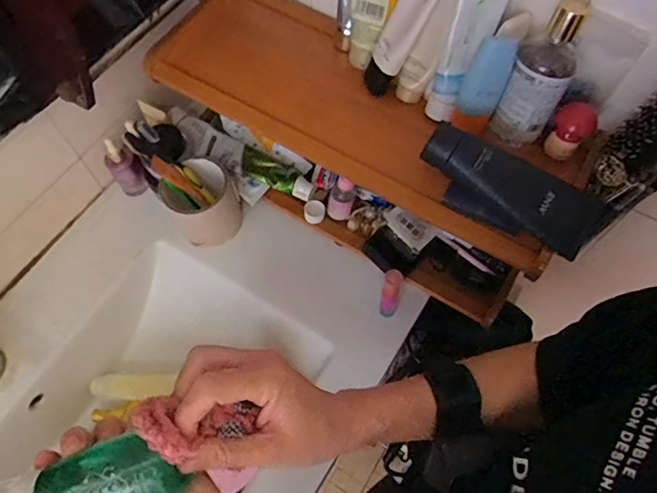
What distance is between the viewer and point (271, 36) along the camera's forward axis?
610 millimetres

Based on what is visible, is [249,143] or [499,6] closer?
[499,6]

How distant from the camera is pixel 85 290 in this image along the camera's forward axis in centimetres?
66.4

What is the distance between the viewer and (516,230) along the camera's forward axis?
49.0cm

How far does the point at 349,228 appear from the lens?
0.672 meters

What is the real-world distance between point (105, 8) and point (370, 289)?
41.3 centimetres

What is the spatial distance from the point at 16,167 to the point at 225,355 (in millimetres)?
437

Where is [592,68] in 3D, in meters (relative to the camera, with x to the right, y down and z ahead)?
(0.253, -0.171, 0.492)

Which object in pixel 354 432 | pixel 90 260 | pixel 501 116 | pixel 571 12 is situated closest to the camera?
pixel 354 432

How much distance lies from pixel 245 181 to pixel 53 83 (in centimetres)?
24.4

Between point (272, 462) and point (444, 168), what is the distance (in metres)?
0.304

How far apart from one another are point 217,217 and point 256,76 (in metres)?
0.191

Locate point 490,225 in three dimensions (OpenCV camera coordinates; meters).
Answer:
(0.158, -0.020, 0.499)

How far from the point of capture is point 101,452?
1.032 ft

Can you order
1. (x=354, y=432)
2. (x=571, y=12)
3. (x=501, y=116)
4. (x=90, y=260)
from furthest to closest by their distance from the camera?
(x=90, y=260) → (x=501, y=116) → (x=571, y=12) → (x=354, y=432)

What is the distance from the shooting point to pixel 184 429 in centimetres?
30.6

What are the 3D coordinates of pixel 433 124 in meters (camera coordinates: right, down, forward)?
(0.112, -0.130, 0.546)

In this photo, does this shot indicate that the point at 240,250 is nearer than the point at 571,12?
No

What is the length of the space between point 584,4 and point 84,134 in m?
0.574

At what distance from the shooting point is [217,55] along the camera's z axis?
59.4 cm

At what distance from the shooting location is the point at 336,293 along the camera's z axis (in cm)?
66.0

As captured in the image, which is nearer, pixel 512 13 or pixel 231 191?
pixel 512 13

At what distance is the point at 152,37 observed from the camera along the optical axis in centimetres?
67.7
